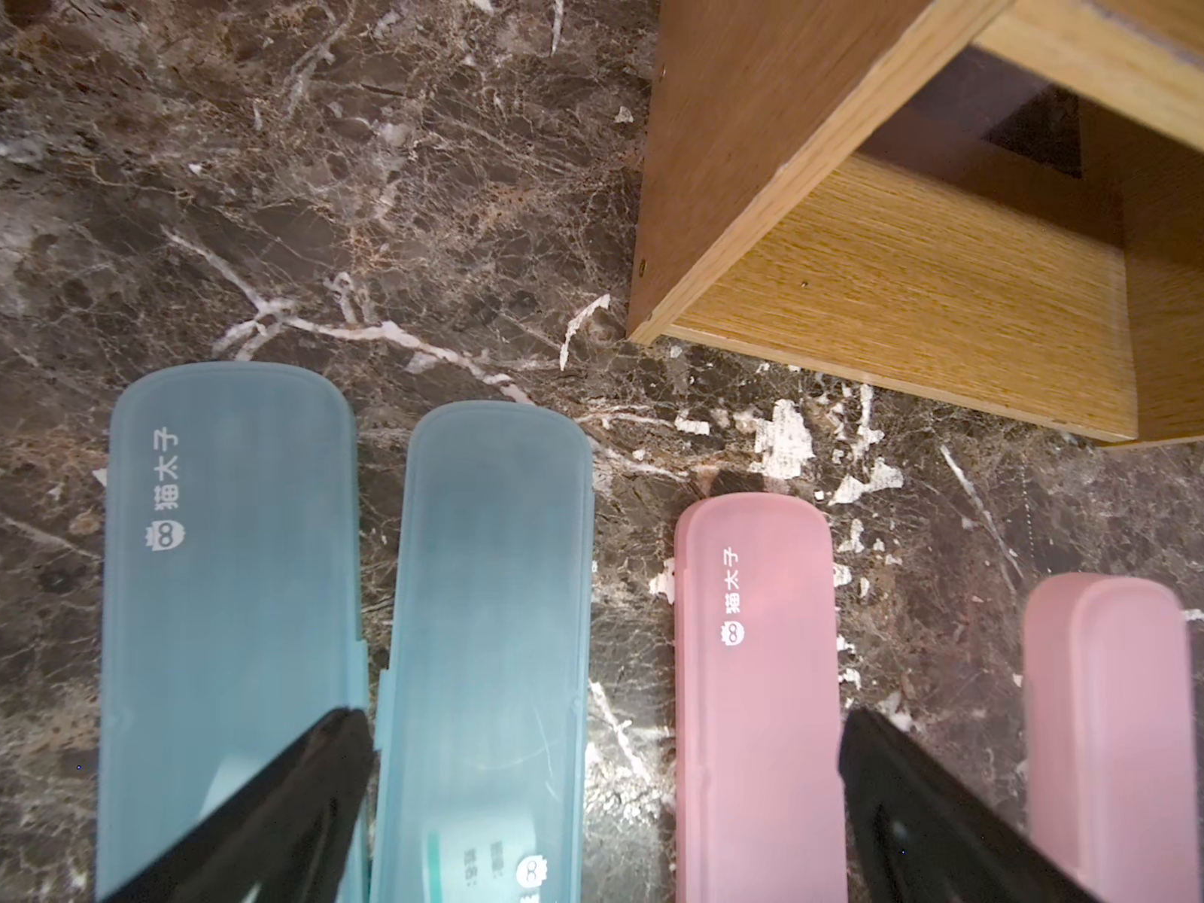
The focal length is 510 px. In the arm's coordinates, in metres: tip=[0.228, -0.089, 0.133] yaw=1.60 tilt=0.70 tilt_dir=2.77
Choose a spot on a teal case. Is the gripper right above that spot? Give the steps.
Teal case: pixel (486, 679)
Where the gripper would land: (516, 635)
Offset right in the image ≈ -0.010 m
Offset up in the image ≈ -0.014 m
Image right, in the arm's axes = (cos(yaw), sin(yaw)) = (cos(1.60), sin(1.60)) = (-0.029, 1.000)
Image up, in the arm's axes = (-sin(yaw), cos(yaw)) = (-1.000, -0.029)
Move = offset right · image right + offset up · image up = -0.010 · (-0.029, 1.000) + (-0.014) · (-1.000, -0.029) = (0.014, -0.010) m
Target = tip + move = (0.228, -0.089) + (0.014, -0.010) = (0.242, -0.099) m
Length of the move = √(0.014² + (-0.010)²) = 0.017 m
Lined up (within 0.02 m)? 0.017 < 0.02, so yes
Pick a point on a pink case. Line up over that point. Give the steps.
Pink case: pixel (762, 795)
Where the gripper would land: (516, 635)
Offset right in the image ≈ 0.104 m
Offset up in the image ≈ -0.064 m
Image right, in the arm's axes = (cos(yaw), sin(yaw)) = (cos(1.60), sin(1.60)) = (-0.029, 1.000)
Image up, in the arm's axes = (-sin(yaw), cos(yaw)) = (-1.000, -0.029)
Move = offset right · image right + offset up · image up = 0.104 · (-0.029, 1.000) + (-0.064) · (-1.000, -0.029) = (0.061, 0.106) m
Target = tip + move = (0.228, -0.089) + (0.061, 0.106) = (0.289, 0.017) m
Length of the move = √(0.061² + 0.106²) = 0.122 m
Lined up already (within 0.02 m)? 0.122 ≥ 0.02, so no
